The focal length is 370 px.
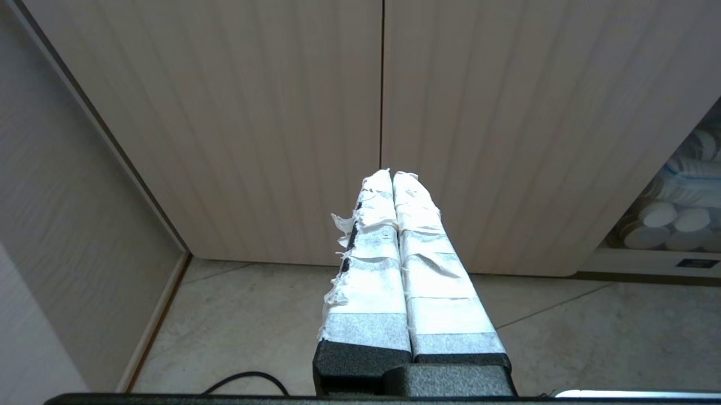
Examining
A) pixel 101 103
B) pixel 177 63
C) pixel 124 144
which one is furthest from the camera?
pixel 124 144

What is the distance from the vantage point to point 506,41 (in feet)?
1.382

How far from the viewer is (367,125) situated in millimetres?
526

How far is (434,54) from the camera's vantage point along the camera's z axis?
44.0 cm

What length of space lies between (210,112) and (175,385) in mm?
535

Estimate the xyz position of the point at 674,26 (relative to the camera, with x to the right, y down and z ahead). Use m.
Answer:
(0.333, -0.189, 0.395)

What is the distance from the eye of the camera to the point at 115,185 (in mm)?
653

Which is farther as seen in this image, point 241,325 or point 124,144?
point 241,325

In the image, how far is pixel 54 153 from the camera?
533 millimetres

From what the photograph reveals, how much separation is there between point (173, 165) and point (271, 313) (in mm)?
377

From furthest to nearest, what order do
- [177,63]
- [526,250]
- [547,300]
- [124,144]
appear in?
[547,300], [526,250], [124,144], [177,63]

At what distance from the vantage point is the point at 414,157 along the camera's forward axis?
56.7 centimetres

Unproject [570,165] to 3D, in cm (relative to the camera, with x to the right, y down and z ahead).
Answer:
(31.5, -5.9, 55.5)

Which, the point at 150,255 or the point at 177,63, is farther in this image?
the point at 150,255

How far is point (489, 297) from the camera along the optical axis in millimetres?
827

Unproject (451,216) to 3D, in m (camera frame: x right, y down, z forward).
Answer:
(0.163, 0.021, 0.668)

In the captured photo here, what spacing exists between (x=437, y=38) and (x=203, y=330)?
717mm

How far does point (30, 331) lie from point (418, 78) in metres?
0.634

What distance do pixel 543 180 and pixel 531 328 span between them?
362 millimetres

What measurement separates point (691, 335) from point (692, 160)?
1.205ft

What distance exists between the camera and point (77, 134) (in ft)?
1.861

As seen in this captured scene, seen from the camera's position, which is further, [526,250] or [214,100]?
[526,250]

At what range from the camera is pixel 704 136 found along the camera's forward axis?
70.9 centimetres
